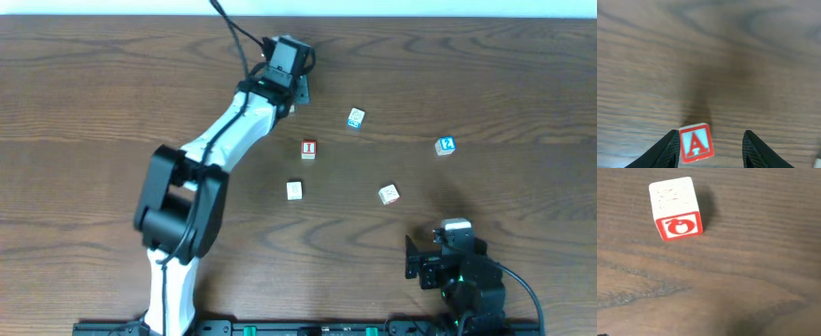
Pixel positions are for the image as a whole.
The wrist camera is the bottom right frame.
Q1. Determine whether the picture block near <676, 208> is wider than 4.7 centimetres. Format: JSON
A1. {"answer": false}

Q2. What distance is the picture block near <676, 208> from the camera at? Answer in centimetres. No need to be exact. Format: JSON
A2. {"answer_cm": 18}

